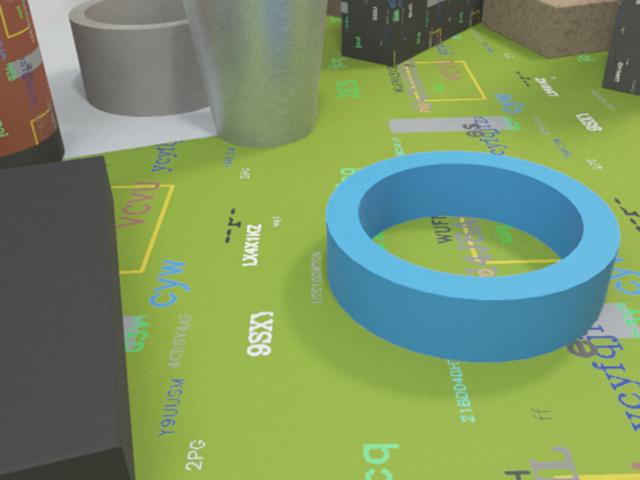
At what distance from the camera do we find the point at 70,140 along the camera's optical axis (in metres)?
0.351

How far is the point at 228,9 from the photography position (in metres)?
0.294

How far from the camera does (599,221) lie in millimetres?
227

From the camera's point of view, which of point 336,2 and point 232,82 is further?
point 336,2

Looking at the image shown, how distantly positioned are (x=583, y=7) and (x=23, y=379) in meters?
0.399

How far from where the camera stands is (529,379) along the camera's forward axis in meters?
0.199

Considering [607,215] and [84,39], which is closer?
[607,215]

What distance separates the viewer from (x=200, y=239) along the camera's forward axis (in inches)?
10.55

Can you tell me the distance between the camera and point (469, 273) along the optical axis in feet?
0.802

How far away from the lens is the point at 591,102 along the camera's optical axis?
37.8 cm

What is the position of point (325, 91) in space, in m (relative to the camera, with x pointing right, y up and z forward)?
(0.003, 0.088, 0.403)

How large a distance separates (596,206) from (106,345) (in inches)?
6.58

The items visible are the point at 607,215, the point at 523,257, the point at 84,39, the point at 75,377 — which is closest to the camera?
the point at 75,377

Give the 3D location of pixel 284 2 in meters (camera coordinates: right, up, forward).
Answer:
(-0.015, 0.103, 0.295)

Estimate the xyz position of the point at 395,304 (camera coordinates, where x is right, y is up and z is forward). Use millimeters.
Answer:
(23, -20, 205)

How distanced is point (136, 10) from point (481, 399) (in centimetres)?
33.7

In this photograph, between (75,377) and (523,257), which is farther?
(523,257)

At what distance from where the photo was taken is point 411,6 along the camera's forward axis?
429mm

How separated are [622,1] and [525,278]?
0.796ft

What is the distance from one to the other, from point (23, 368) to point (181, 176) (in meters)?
0.153

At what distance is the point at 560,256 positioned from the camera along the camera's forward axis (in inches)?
9.86

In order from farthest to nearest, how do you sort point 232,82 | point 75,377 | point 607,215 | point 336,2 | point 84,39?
point 336,2 > point 84,39 > point 232,82 > point 607,215 > point 75,377

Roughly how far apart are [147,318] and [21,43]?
0.147m
